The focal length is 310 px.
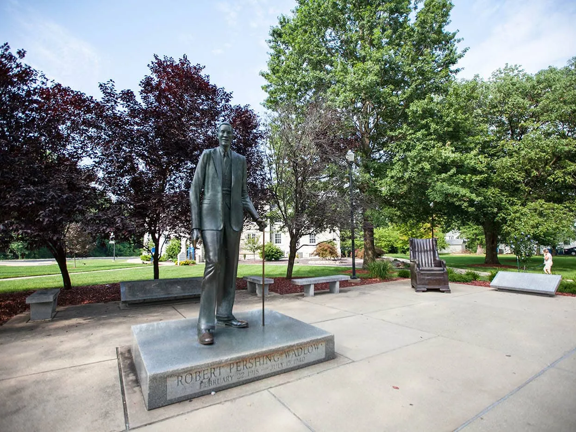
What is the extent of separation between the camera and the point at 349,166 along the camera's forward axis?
38.8ft

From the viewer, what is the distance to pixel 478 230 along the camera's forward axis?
34209mm

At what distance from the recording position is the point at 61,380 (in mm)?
3461

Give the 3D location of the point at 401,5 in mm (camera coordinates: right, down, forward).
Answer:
(5536, -10290, 15135)

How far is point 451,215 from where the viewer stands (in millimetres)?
18518

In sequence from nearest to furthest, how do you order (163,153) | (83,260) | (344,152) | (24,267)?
(163,153)
(344,152)
(24,267)
(83,260)

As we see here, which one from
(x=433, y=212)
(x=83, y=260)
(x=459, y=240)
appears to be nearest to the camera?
(x=433, y=212)

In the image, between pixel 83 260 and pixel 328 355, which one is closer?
pixel 328 355

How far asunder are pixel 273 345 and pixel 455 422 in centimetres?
182

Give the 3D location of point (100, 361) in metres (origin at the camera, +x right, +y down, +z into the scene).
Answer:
(-2.40, 1.87, 4.01)

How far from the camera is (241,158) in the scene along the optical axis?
4.41m

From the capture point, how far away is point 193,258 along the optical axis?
30714 mm

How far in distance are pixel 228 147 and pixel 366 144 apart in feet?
45.3

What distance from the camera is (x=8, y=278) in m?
15.2

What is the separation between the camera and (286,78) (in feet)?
54.1

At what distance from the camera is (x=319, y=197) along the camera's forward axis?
10810 millimetres

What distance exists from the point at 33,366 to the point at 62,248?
252 inches

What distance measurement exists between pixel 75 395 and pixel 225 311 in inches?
71.3

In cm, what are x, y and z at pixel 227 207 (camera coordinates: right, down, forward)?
(-81, -11, 416)

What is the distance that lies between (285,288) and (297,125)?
219 inches

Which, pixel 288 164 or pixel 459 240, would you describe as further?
pixel 459 240

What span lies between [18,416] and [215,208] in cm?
265

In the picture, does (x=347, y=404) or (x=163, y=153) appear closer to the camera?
(x=347, y=404)
